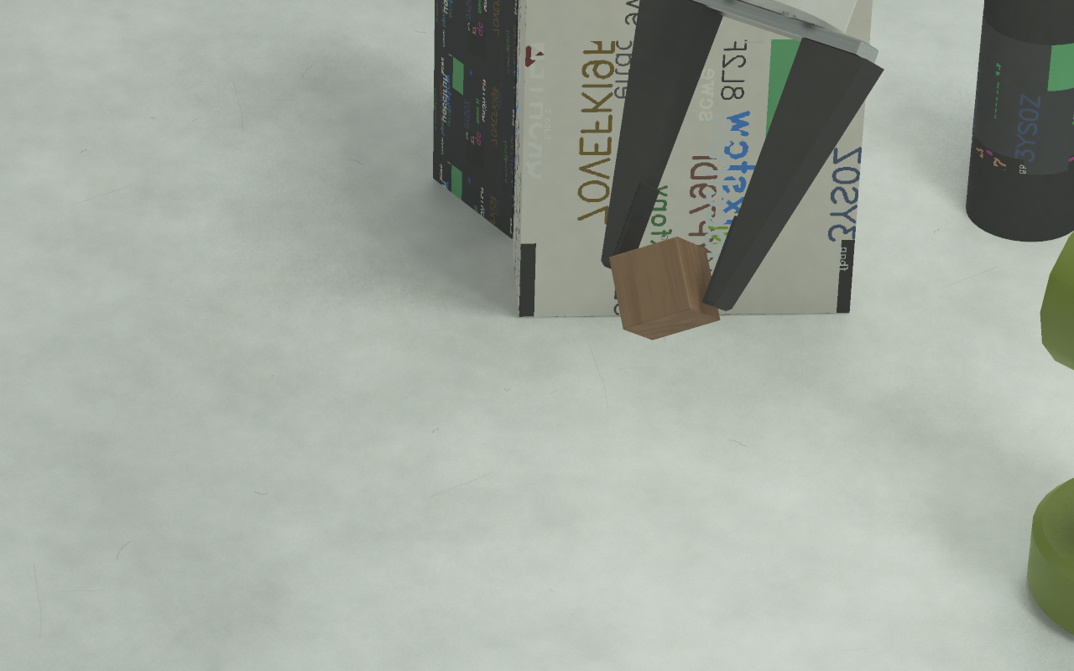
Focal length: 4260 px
Work out how far the block at (663, 288) is from the camera's viewpoint. In centimeters, please.
Answer: 153 cm
Which is nearer to us in this shot, the point at (251, 42) or the point at (892, 548)?
Answer: the point at (892, 548)
What distance is there between the block at (663, 288) and the point at (892, 548)? In centimeters, please.
Answer: 45 cm
